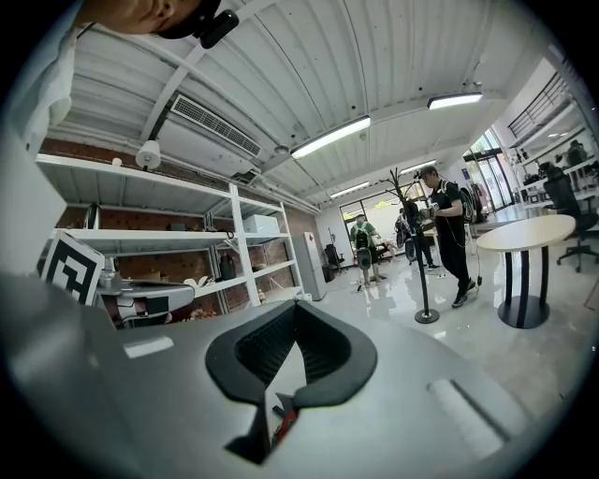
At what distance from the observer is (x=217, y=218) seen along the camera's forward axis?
174.7 cm

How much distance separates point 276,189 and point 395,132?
265.8 cm

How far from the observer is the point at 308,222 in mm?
5028

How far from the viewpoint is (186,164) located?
1.351 m

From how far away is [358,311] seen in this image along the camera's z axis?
6.073 feet

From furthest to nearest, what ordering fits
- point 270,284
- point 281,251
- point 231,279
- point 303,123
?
point 281,251 > point 270,284 > point 303,123 > point 231,279

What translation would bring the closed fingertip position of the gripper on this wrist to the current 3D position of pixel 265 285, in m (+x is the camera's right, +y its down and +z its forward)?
(-0.535, 0.797, 2.120)

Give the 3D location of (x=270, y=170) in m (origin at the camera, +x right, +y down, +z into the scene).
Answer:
(-0.496, -1.135, 2.347)

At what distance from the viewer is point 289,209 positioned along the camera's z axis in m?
4.025

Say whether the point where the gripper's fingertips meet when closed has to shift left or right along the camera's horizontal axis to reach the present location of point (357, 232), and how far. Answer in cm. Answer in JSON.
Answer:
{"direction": "right", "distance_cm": 120.7}

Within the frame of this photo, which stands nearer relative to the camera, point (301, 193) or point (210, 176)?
point (210, 176)

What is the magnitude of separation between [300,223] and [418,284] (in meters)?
3.427

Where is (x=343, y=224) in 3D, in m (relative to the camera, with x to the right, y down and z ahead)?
(1.660, -0.351, 4.940)

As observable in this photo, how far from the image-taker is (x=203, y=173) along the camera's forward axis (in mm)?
1609

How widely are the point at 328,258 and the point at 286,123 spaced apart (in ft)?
14.431

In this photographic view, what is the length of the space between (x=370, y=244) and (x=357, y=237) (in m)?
0.295

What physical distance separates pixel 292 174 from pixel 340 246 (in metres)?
3.167

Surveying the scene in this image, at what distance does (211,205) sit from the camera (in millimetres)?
1394

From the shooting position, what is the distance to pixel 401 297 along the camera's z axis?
175.9 cm

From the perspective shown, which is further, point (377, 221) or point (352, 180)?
point (377, 221)

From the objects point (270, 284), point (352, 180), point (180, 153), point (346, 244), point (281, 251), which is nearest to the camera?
point (180, 153)

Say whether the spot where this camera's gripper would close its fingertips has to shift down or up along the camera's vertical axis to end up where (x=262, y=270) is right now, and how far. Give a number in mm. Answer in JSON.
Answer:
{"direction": "down", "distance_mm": 328}

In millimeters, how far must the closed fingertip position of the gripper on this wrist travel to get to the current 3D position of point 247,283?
1235

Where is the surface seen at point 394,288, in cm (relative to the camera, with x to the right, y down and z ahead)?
(172.1, 96.5, 213.9)

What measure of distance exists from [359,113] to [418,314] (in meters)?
2.803

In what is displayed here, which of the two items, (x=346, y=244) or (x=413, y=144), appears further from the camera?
(x=346, y=244)

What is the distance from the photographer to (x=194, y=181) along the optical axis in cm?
158.0
